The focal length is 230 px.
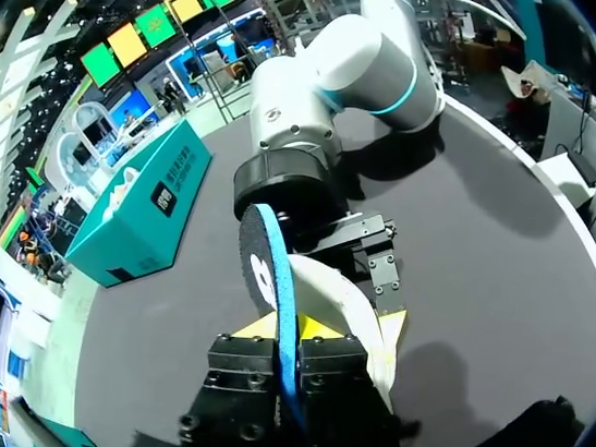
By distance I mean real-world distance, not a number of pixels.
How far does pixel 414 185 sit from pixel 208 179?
441 millimetres

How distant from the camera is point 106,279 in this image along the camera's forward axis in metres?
0.383

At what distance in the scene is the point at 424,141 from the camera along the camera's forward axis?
32.8 cm

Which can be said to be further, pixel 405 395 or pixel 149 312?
pixel 149 312

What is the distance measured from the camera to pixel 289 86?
0.224m

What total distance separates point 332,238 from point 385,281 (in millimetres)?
51

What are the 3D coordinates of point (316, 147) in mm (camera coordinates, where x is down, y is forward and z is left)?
(-66, 194, -16)

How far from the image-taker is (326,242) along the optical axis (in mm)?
174

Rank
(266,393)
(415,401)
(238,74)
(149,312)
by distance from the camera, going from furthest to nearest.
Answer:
1. (238,74)
2. (149,312)
3. (415,401)
4. (266,393)

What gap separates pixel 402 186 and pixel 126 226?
0.405 metres

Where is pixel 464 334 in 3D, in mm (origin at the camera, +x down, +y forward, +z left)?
(97, 147, -148)

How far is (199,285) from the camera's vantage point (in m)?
0.305

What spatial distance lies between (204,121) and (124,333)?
187.78 inches

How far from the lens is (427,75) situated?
0.713ft

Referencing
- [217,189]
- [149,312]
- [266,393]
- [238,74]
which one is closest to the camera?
[266,393]

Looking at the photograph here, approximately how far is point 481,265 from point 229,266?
12.21 inches

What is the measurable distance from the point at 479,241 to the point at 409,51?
0.249m

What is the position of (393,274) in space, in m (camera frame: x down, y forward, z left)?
(0.036, 0.152, -0.068)

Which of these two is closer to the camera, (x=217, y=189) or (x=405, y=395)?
(x=405, y=395)

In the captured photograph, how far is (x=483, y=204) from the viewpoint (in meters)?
0.216

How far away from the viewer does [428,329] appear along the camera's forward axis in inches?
6.54

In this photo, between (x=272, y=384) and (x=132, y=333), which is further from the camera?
(x=132, y=333)

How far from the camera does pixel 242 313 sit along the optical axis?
0.250 m
